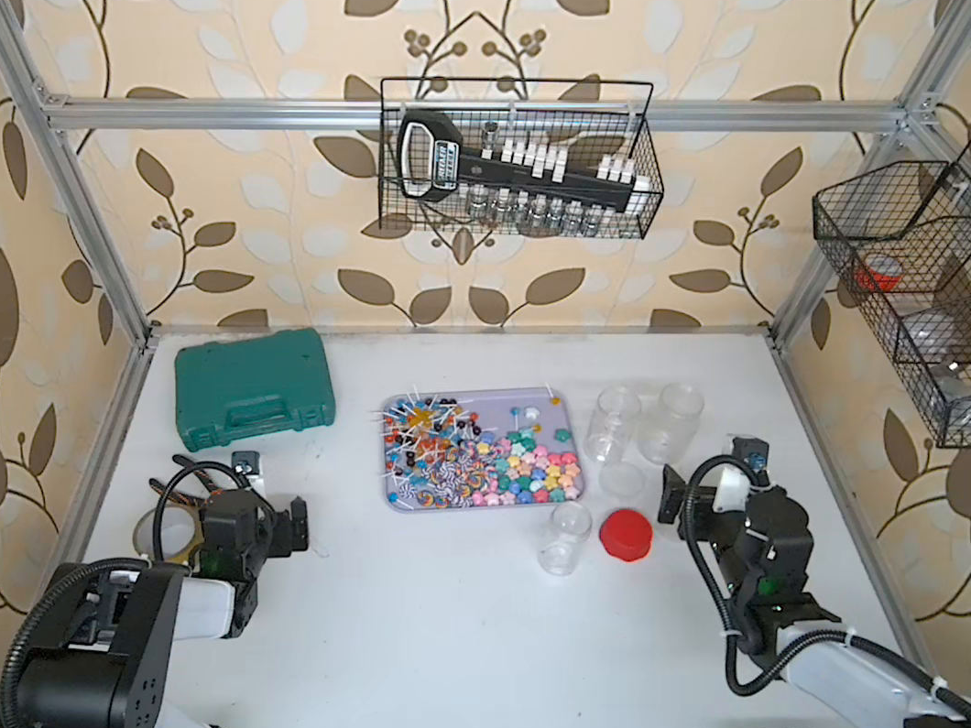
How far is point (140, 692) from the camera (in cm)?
46.2
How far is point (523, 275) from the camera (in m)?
1.172
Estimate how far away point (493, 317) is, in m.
1.252
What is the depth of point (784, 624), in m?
0.628
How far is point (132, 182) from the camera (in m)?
1.031
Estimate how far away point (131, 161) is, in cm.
101.3
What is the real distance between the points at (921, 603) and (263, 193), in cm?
111.5
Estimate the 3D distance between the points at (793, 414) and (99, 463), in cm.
114.7
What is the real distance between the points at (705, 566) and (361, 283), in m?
0.737
